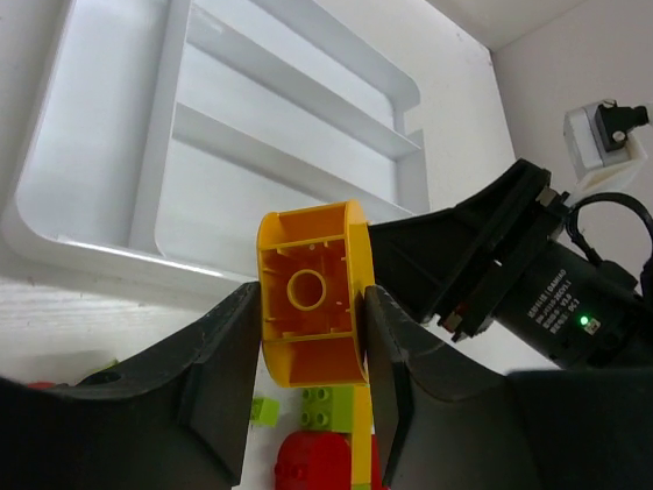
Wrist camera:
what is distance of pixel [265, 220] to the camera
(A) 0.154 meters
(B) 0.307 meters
A
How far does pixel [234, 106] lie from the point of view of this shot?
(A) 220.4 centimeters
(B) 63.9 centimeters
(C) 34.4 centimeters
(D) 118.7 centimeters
C
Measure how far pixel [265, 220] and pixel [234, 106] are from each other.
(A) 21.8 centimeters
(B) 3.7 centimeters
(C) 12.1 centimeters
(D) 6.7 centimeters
A
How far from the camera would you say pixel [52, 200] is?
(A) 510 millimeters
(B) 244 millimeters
B
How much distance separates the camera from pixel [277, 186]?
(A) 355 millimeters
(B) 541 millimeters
A
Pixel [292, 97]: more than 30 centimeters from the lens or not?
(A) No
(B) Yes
B
